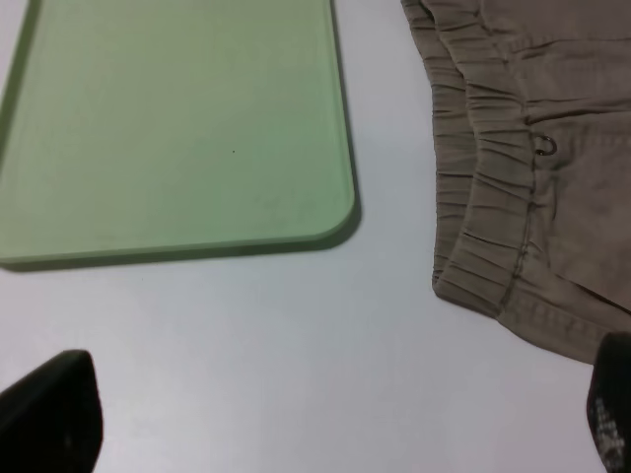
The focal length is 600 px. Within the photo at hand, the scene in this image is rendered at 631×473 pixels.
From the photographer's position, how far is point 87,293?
1.308 feet

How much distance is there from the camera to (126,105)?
481mm

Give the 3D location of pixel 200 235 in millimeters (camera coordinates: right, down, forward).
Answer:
(-80, 1, 416)

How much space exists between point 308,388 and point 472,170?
190 millimetres

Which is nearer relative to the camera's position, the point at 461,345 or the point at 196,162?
the point at 461,345

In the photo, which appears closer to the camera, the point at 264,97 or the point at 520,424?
the point at 520,424

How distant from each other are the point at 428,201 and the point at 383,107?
0.315 feet

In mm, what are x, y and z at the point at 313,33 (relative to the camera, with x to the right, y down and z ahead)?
(-2, -174, 521)

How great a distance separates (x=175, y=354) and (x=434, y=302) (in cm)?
16.8

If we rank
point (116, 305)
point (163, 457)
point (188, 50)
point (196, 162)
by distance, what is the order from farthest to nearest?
1. point (188, 50)
2. point (196, 162)
3. point (116, 305)
4. point (163, 457)

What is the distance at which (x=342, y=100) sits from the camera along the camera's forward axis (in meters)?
0.49

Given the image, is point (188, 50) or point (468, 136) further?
point (188, 50)

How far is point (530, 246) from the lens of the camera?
1.301 feet

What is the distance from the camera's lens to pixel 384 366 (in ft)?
1.21

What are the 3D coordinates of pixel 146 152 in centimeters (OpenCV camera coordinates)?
(-12.8, -6.2, 45.6)

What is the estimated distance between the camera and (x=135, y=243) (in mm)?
413

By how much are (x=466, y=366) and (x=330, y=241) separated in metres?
0.12

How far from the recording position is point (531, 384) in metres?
0.36

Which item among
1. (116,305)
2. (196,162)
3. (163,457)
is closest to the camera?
(163,457)

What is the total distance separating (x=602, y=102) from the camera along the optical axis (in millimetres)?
450

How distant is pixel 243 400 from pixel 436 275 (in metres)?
0.15

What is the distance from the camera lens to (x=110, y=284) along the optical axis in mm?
402

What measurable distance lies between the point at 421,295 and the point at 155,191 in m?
0.20
